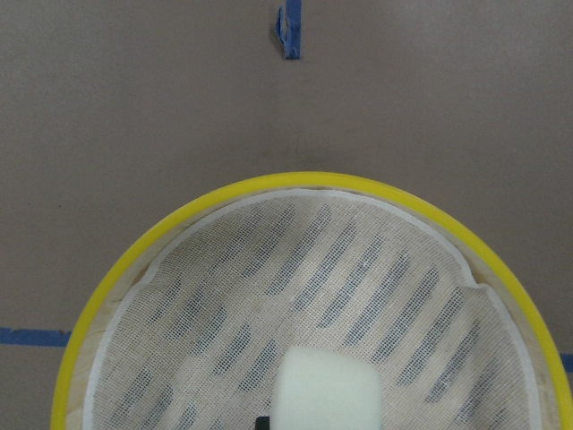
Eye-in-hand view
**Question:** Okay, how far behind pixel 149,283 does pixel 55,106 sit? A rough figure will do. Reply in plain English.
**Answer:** It's 6 cm farther away.

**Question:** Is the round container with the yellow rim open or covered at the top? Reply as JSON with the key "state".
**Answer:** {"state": "open"}

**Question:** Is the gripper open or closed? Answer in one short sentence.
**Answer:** I can't tell, because the gripper's fingers aren't clearly visible.

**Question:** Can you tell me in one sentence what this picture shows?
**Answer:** A round, yellow-rimmed container lined with pale mesh-like cloth is seen from above on a greyish-brown surface with strips of blue tape, with a smooth white object at the bottom of the view.

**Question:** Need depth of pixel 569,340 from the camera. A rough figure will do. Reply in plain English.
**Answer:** That's 22 cm.

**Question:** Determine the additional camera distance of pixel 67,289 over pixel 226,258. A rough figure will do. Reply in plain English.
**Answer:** Roughly 3 cm.

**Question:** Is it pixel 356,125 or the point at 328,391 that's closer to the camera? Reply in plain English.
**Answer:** Closer: the point at 328,391

